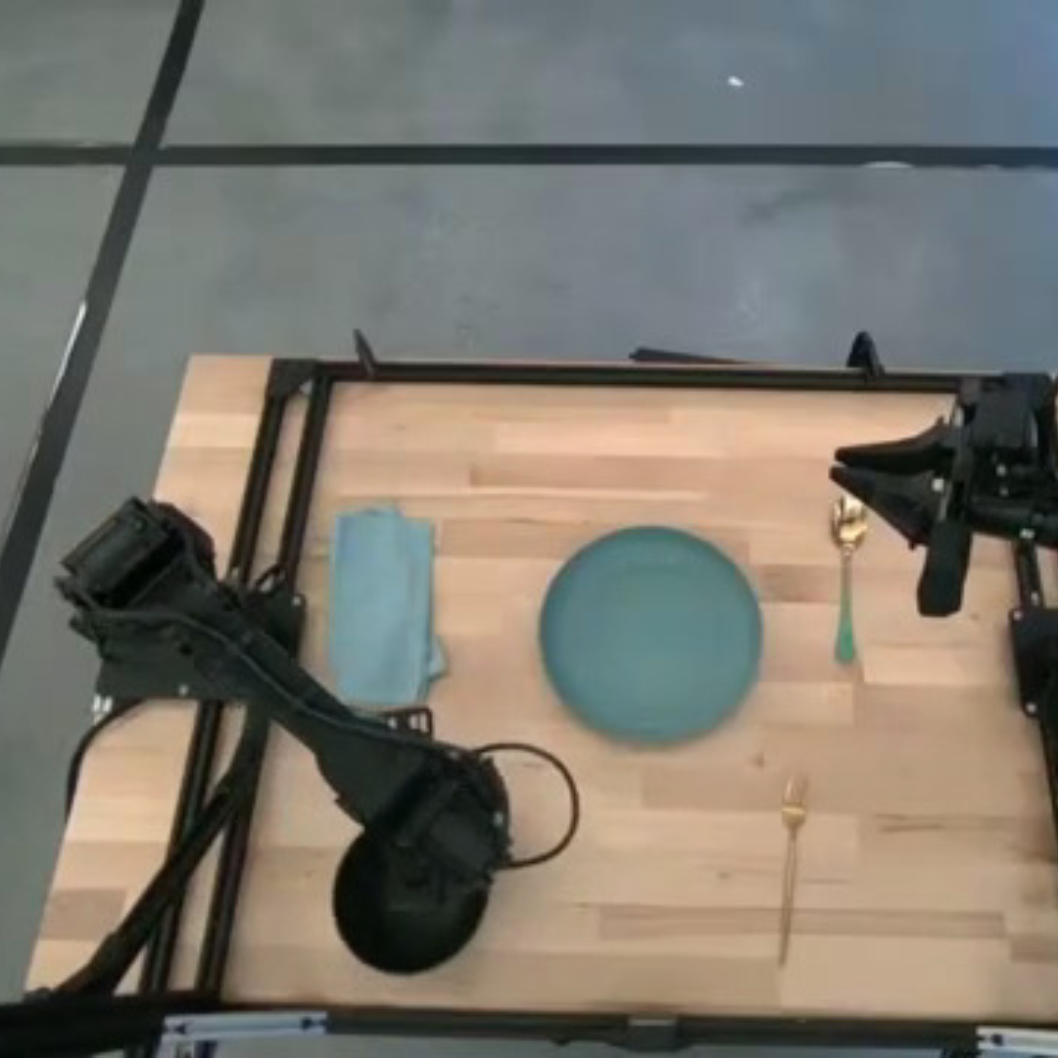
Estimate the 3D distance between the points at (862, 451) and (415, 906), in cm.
55.0
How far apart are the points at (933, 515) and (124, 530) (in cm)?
56.7
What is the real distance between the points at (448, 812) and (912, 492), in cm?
44.2
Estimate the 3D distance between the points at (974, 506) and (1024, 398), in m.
0.081
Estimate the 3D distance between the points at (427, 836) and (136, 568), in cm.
30.0
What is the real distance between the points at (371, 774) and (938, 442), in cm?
47.6
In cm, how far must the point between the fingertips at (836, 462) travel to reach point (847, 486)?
2.0
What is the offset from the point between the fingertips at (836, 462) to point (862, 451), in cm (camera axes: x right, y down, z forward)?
1.8, -0.8, -0.5
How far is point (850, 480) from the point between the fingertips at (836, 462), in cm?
2.1
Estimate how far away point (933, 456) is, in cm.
66.8
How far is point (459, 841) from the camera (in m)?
0.741
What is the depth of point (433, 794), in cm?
74.5
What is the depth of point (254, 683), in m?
0.661
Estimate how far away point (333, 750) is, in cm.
68.5
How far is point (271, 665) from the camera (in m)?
0.667
